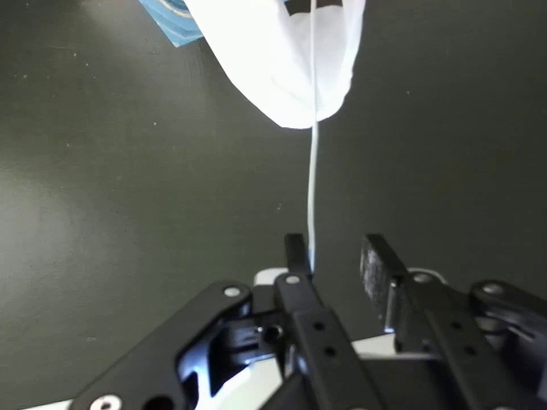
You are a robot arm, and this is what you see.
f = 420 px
Query: Which object has the greater depth, the spot at pixel column 434, row 26 or the spot at pixel column 374, row 286?
Result: spot at pixel column 434, row 26
Query: What's the camera's distance to the spot at pixel column 143, row 295 (cm)? Number only.
Result: 27
Query: distance from the spot at pixel column 103, row 140 to the spot at pixel column 499, row 283 (cm)? Number only.
Result: 29
Query: Tell me the distance from the camera to the spot at pixel column 314, row 78. (in cm) Number only.
Result: 20
